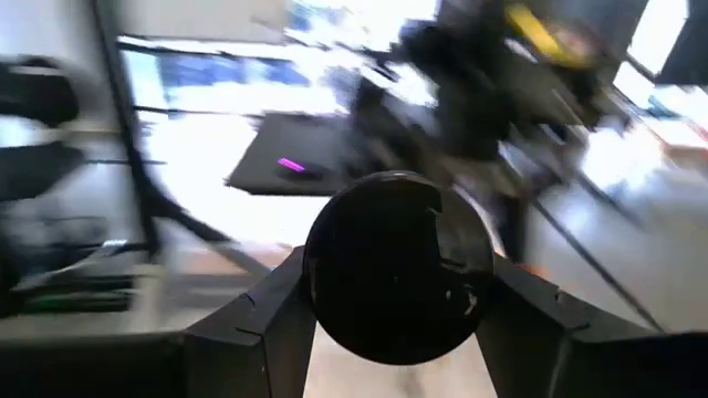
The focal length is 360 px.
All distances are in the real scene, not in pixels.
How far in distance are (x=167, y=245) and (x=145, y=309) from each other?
0.113 meters

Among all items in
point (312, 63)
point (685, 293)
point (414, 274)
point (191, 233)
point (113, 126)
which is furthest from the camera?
point (312, 63)

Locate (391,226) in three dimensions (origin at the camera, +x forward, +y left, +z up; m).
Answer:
(0.086, -0.007, -0.006)

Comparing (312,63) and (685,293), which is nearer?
(685,293)

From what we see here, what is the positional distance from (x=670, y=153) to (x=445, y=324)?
3.604 meters

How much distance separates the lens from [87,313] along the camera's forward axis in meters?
0.630

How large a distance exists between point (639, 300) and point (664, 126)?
4.924ft

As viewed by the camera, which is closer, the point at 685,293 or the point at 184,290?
the point at 184,290

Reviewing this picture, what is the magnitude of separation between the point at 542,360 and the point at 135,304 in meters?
0.690

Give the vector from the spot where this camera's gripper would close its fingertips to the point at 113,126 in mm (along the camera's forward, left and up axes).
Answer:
(359, 335, 114)

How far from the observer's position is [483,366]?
0.607 metres

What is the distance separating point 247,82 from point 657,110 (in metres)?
3.196

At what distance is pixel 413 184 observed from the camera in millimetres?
87

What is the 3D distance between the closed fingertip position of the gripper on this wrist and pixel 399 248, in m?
0.025

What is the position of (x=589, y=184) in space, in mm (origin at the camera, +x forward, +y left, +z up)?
(2952, -1892, 127)

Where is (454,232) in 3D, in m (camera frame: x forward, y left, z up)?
(0.085, -0.022, -0.008)

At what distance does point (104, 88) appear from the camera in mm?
456

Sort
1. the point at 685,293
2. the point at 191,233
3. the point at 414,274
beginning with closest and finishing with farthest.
the point at 414,274
the point at 191,233
the point at 685,293

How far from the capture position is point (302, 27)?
2730 millimetres

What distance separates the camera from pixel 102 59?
1.478ft

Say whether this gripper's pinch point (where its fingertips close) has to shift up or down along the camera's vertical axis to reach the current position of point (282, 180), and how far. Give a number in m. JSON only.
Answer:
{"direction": "up", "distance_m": 0.069}

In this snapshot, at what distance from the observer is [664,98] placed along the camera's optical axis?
2.683 meters

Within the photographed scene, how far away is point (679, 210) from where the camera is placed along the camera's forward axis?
279.3 centimetres

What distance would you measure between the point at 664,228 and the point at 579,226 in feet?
2.436

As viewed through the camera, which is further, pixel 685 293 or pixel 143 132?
pixel 685 293

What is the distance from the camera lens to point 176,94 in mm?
2881

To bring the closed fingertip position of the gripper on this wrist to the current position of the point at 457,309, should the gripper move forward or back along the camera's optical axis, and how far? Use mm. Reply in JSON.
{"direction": "back", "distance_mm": 26}
